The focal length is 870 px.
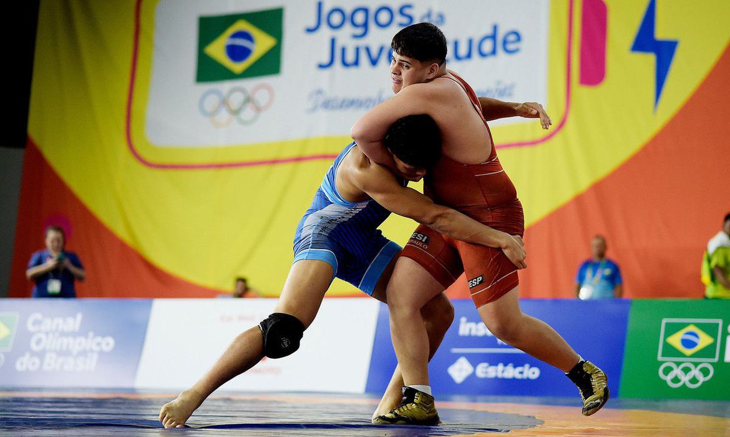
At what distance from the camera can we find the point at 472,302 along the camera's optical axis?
643cm

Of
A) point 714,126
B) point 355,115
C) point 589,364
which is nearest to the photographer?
point 589,364

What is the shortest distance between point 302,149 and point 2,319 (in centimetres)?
423

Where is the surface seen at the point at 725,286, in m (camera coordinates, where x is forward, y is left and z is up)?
(8.05, -3.33, -0.62)

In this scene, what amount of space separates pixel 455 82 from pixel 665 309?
3.34 m

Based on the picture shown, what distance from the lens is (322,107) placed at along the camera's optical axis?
10.7 meters

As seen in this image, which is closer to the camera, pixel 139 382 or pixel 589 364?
pixel 589 364

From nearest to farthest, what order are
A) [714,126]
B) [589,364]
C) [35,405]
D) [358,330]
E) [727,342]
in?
[589,364] → [35,405] → [727,342] → [358,330] → [714,126]

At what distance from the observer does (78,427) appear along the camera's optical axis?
2.86 metres

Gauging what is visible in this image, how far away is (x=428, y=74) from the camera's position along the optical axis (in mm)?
3322

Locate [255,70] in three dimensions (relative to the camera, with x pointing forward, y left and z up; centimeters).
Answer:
(1129, 142, 191)

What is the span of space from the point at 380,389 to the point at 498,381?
876mm

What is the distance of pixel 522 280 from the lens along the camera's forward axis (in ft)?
31.8

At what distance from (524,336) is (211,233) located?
8.31 m

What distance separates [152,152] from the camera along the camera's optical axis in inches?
458

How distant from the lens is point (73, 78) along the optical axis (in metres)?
12.3

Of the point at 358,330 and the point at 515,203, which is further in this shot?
the point at 358,330

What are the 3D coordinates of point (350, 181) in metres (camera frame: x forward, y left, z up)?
(3.38, 0.06, 0.14)

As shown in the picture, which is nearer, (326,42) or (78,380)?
(78,380)

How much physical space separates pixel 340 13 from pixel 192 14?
223cm

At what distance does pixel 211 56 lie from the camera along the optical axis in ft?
37.8

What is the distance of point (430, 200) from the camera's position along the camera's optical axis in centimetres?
333

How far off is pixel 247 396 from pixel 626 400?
8.09 feet
